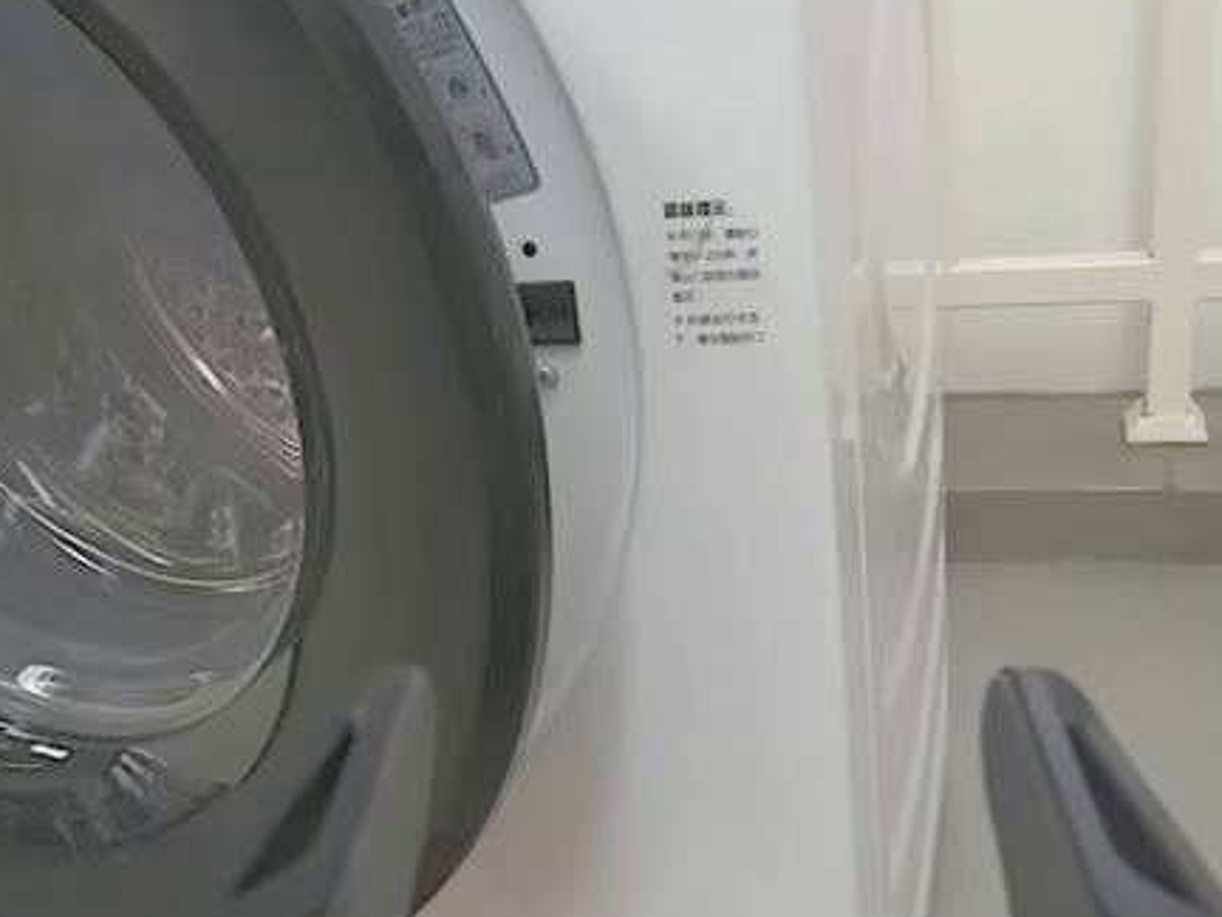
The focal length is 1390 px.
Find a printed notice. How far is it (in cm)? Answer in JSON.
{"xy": [708, 239], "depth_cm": 42.7}
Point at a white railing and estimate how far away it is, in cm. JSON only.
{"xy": [1175, 275], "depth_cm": 122.3}
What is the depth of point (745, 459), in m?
0.455
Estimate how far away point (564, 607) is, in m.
0.508
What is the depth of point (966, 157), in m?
1.303
